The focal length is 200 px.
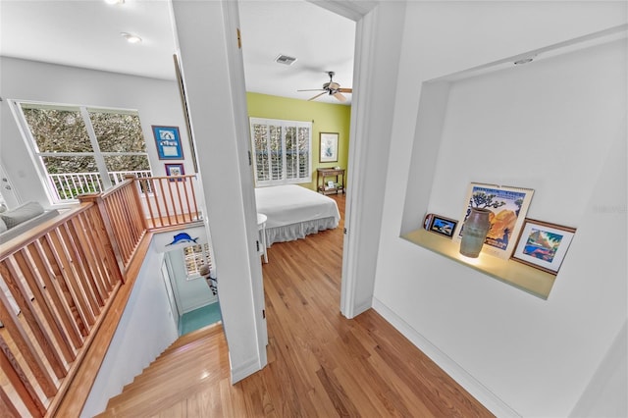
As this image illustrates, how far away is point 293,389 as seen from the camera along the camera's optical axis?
1.25 metres

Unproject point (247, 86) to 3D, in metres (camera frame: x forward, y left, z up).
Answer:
(4.16, 1.36, 2.52)

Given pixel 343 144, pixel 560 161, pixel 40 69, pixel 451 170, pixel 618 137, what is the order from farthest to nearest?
1. pixel 343 144
2. pixel 40 69
3. pixel 451 170
4. pixel 560 161
5. pixel 618 137

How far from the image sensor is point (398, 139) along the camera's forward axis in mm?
1392

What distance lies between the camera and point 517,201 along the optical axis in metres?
1.17

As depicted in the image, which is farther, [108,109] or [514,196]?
[108,109]

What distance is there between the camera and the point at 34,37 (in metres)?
2.17

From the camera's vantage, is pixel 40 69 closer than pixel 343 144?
Yes

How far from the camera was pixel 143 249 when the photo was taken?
101 inches

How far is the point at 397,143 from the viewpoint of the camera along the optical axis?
55.2 inches

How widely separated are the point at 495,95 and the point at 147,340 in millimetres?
3560

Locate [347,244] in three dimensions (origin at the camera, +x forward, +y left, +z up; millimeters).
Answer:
(1578, -264, -280)

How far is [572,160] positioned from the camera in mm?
983

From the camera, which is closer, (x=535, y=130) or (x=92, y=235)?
(x=535, y=130)

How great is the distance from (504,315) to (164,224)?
402 cm

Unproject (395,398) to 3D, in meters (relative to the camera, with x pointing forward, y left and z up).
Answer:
(1.21, -0.49, -1.13)

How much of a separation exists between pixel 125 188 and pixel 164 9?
78.6 inches

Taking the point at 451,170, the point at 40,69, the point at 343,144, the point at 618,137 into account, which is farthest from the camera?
the point at 343,144

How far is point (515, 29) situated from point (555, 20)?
0.40 feet

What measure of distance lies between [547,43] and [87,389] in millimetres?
2748

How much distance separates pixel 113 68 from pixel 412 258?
15.4ft

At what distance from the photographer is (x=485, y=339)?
1132mm

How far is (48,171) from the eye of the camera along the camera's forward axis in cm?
325
